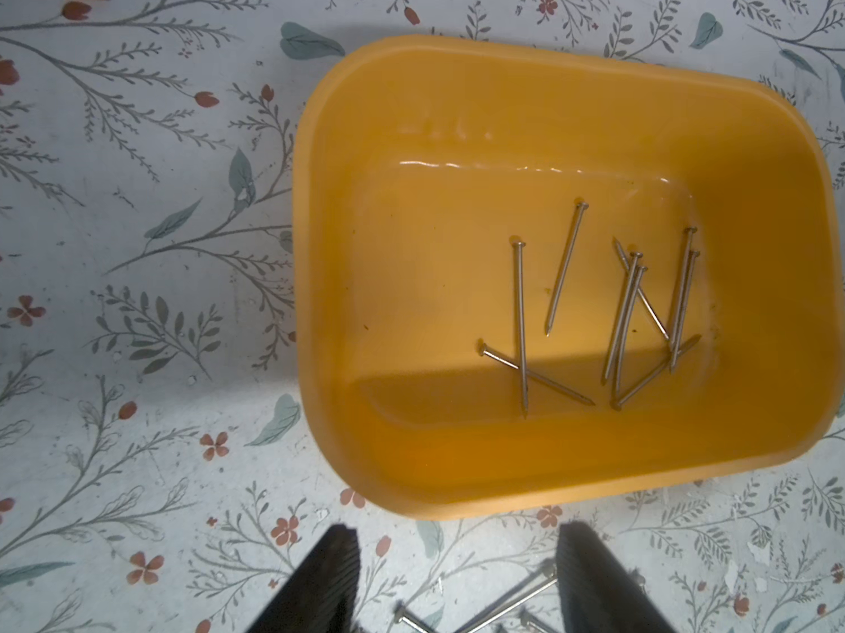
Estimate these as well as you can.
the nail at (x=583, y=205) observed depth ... 21.7cm.
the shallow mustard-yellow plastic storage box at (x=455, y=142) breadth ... 16.3cm.
